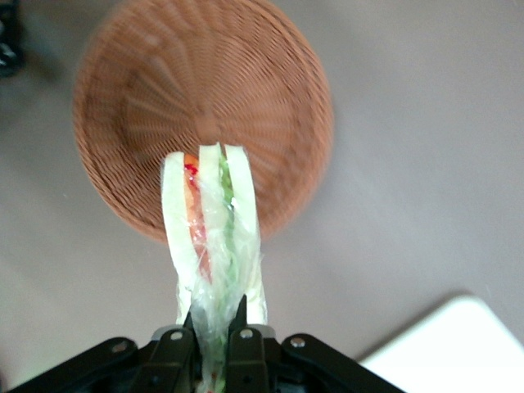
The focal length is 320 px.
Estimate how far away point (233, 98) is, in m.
0.381
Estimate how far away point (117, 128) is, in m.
0.397
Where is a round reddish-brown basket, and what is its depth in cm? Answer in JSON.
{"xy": [178, 75], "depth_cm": 38.0}
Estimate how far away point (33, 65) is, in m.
0.405
